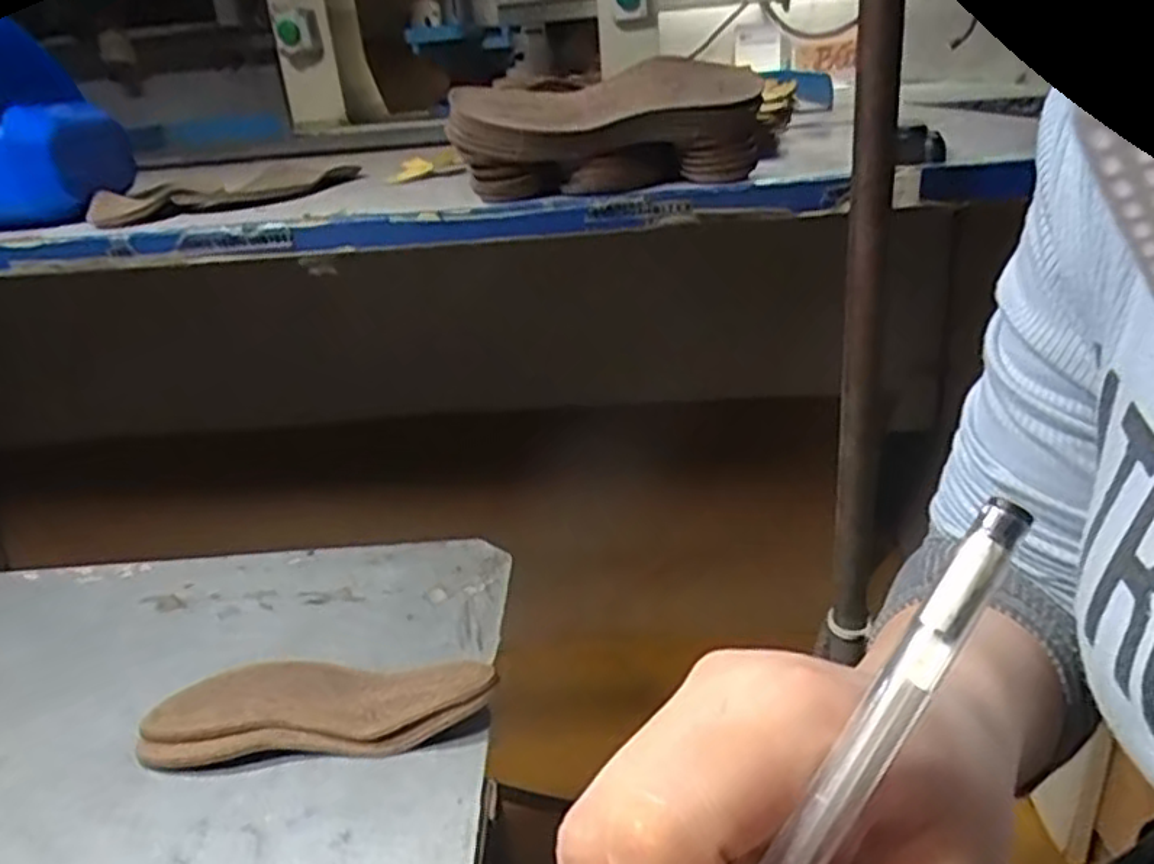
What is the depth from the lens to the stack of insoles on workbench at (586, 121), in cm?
64.9
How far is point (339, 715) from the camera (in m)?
0.537
